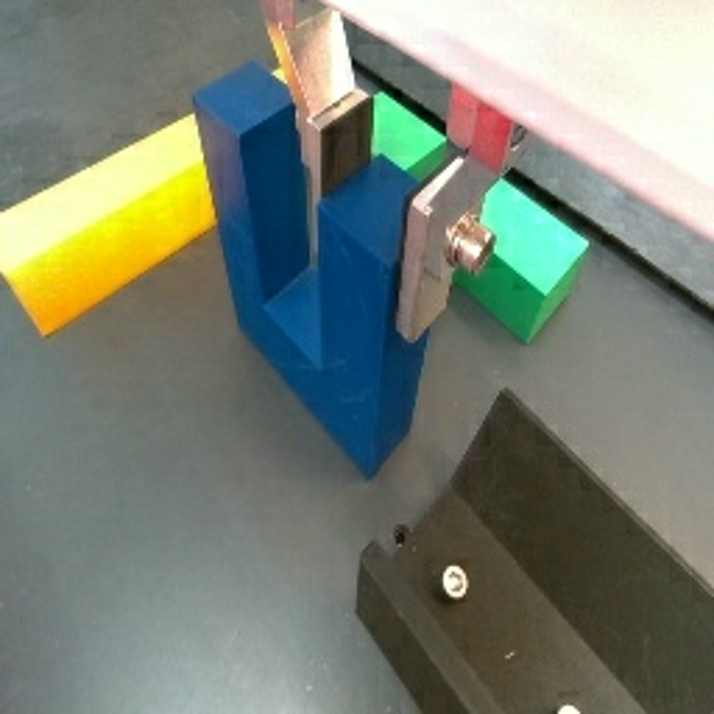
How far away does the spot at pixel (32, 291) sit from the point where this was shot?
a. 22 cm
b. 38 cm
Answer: a
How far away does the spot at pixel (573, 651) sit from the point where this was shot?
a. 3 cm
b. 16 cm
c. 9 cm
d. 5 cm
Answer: b
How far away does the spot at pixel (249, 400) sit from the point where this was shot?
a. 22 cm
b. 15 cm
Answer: a
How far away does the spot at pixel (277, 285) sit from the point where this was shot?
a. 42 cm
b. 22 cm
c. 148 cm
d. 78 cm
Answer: b
